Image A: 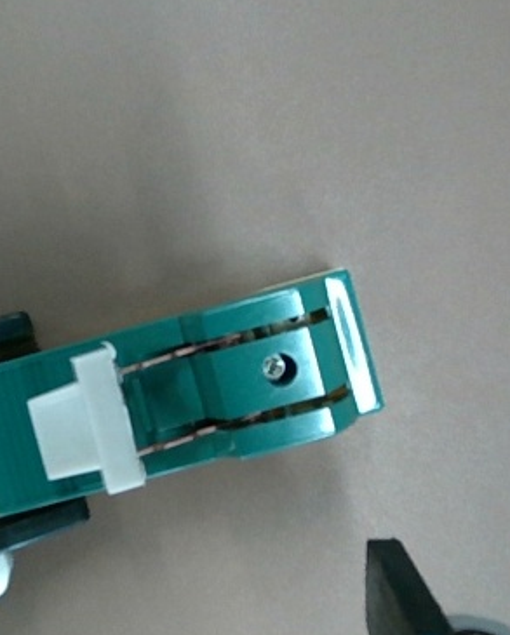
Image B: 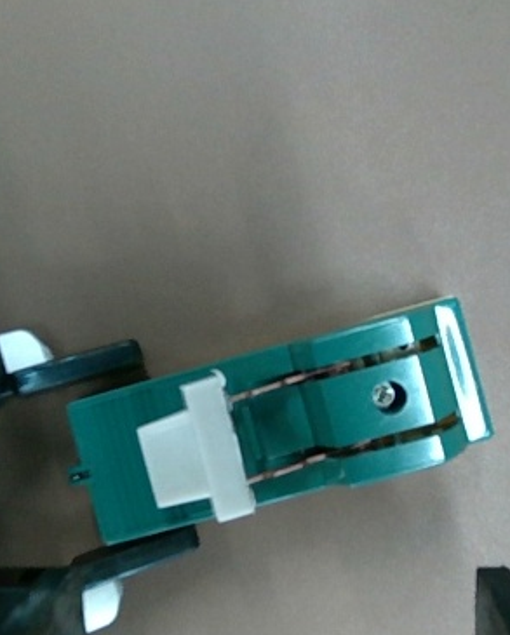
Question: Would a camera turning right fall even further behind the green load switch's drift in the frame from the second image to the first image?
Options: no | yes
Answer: yes

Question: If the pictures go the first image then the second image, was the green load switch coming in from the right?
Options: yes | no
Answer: no

